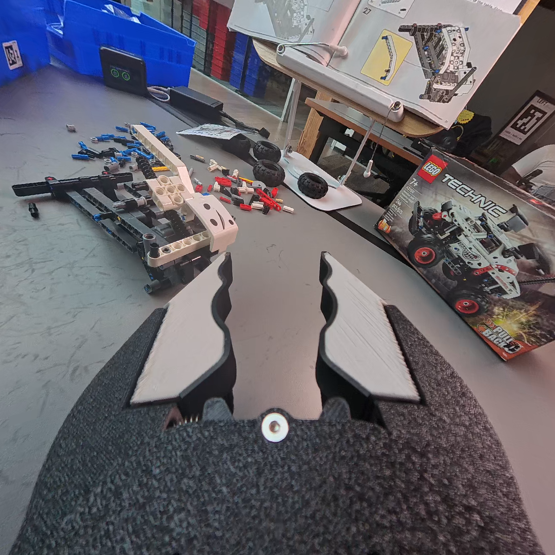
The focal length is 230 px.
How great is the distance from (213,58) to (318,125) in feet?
11.012

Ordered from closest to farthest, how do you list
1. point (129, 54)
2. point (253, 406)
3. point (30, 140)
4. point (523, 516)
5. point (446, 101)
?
point (523, 516)
point (253, 406)
point (30, 140)
point (446, 101)
point (129, 54)

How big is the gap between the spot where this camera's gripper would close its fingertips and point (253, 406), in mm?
105

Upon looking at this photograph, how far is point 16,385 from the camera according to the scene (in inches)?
5.06

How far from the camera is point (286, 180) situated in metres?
0.435

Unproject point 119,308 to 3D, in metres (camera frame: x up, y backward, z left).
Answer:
(-0.023, -0.176, 0.119)

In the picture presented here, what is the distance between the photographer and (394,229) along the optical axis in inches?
15.15

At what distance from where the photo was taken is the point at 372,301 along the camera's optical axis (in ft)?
0.313

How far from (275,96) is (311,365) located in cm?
540.1

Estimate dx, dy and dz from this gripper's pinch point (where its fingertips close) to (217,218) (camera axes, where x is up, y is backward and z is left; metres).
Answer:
(0.027, -0.014, 0.043)

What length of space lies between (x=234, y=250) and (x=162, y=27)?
2.453 feet

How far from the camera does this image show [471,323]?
0.304 m

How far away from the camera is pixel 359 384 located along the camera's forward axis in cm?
6.4

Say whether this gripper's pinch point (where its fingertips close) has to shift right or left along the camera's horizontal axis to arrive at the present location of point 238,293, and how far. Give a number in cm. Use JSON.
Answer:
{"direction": "left", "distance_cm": 3.8}

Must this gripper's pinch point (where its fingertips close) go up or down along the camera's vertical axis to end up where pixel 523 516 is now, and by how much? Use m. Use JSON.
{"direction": "down", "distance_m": 0.058}

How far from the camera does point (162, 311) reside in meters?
0.089

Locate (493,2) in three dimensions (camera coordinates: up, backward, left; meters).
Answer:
(0.335, -0.284, -0.264)

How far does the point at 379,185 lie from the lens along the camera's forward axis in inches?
122.78

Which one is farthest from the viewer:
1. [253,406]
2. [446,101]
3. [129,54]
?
[129,54]

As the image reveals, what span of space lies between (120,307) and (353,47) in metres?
0.443

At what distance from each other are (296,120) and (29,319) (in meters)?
4.694

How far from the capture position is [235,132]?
1.389 ft

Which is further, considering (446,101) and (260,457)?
(446,101)

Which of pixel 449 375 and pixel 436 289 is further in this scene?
pixel 436 289

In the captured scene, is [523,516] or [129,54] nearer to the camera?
[523,516]

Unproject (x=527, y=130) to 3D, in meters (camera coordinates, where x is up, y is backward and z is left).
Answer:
(1.100, -1.745, -1.877)

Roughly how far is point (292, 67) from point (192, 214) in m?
0.333
